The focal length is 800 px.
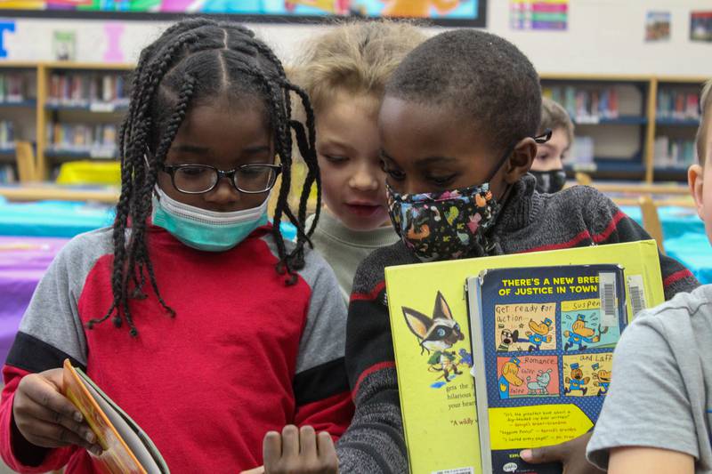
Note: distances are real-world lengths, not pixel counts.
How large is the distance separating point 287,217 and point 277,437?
2.11 feet

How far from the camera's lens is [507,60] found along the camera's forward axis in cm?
128

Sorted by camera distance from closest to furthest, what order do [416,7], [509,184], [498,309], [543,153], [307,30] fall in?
[498,309]
[509,184]
[307,30]
[543,153]
[416,7]

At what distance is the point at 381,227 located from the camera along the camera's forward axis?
1.70 metres

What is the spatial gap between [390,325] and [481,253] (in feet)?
0.62

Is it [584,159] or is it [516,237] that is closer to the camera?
[516,237]

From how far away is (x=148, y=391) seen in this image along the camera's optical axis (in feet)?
3.99

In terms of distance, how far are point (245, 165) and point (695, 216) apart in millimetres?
2305

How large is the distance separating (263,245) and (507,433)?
537 mm

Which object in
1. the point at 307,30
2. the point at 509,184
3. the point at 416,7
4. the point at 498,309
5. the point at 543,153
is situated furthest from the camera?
the point at 416,7

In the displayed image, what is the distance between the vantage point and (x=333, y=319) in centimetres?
134

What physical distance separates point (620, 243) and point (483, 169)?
0.23 meters

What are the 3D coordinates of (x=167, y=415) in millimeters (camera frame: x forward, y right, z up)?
(1209, -283, -269)

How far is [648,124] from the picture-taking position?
28.0 ft

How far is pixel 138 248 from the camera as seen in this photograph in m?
1.28

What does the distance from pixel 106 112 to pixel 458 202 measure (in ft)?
28.0

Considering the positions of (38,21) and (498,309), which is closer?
(498,309)

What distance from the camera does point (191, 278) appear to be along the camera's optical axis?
1312mm

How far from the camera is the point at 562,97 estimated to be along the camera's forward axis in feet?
28.8

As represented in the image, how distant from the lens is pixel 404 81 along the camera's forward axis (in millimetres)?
1259

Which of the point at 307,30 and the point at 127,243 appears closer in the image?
the point at 127,243

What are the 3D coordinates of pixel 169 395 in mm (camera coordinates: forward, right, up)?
(1217, -282, -240)

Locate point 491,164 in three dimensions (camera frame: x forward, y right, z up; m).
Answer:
(1.24, 0.21, 0.11)
